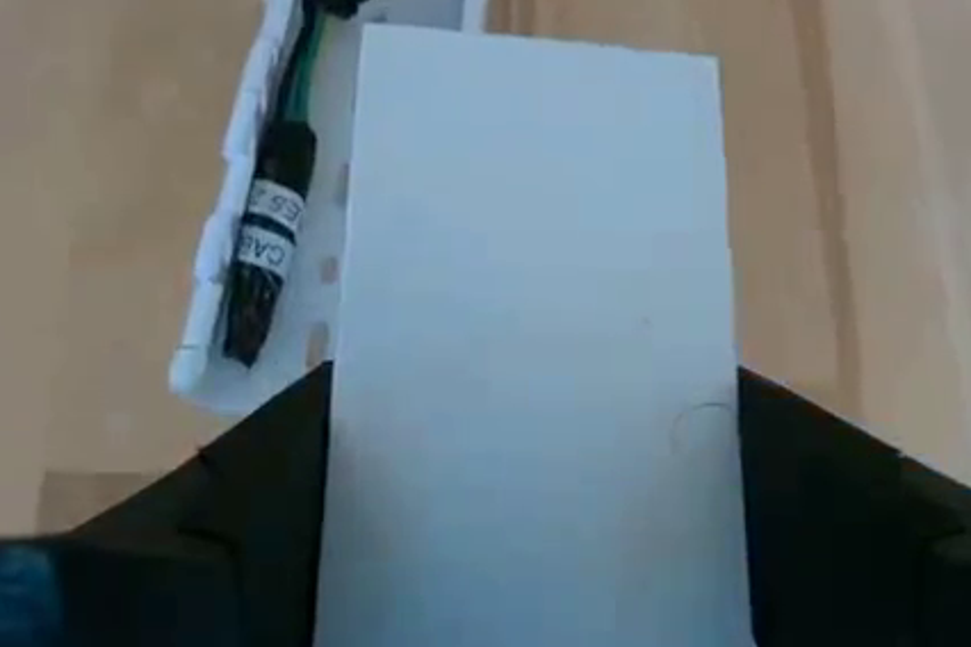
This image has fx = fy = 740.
Gripper's trailing side when heading for the black labelled sleeve at (270,228), camera view: left or right?
A: left B: right
B: right
If you had to nudge the black labelled sleeve at (270,228) out of the gripper's reach, which direction, left or right, in the camera frame would you nudge it?
A: left B: right
A: left
